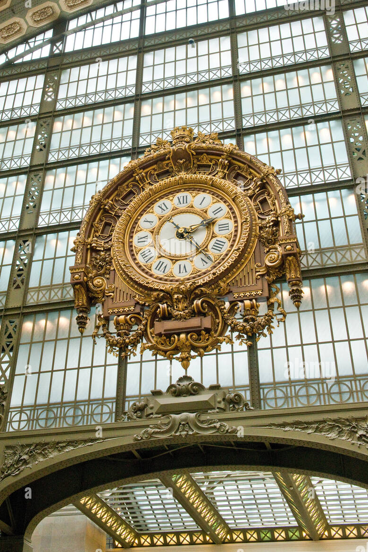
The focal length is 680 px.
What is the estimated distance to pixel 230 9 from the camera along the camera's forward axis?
95.4ft

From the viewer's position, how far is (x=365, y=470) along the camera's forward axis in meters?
19.1

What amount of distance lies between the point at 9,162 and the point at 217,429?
15224 mm

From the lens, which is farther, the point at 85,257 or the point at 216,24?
the point at 216,24

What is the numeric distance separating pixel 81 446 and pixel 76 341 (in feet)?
13.6

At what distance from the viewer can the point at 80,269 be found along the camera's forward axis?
72.9 feet

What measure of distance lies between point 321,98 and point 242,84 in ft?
10.7

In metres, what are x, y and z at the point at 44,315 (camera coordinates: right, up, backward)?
(-4.81, -1.36, -23.26)

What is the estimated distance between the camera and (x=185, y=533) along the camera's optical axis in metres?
33.2

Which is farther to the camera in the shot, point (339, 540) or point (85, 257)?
point (339, 540)

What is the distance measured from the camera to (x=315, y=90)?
25.4 meters

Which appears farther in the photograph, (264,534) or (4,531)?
(264,534)

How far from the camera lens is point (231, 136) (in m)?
25.2

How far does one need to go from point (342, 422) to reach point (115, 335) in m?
7.59

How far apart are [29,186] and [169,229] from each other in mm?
6990

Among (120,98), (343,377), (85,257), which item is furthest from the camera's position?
(120,98)

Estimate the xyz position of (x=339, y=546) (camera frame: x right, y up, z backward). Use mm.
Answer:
(7196, -12496, -31715)

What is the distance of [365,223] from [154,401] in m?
8.73

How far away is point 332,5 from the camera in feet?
89.1

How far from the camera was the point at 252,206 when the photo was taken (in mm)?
22187

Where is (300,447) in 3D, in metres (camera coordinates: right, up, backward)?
(3.38, -4.98, -19.88)

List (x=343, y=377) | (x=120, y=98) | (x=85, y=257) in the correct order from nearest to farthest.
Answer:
(x=343, y=377) → (x=85, y=257) → (x=120, y=98)

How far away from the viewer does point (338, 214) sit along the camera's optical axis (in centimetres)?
2225
